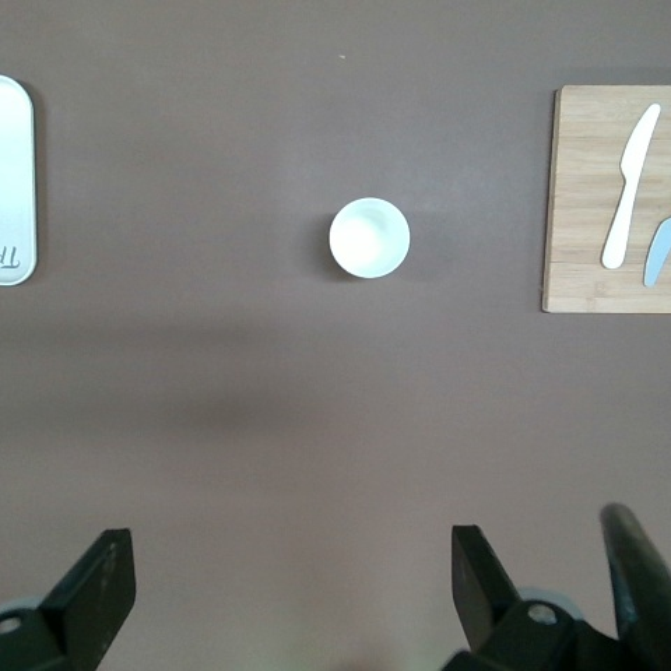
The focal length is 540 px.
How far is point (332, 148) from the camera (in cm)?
58.4
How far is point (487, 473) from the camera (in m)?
0.640
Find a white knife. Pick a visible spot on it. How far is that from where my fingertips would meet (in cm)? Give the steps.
Where the fingertips would meet: at (291, 534), depth ≈ 16.4 cm
White knife: at (639, 140), depth ≈ 56.5 cm
Ahead = object depth − fingertip depth = 56.5 − 16.4 = 40.1 cm
Right of the fingertips ≈ 34.0 cm
Down from the fingertips ≈ -26.8 cm
Total distance = √(ahead² + right² + down²) = √(40.1² + 34.0² + (-26.8)²) = 59.0 cm
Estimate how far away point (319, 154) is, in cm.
58.5
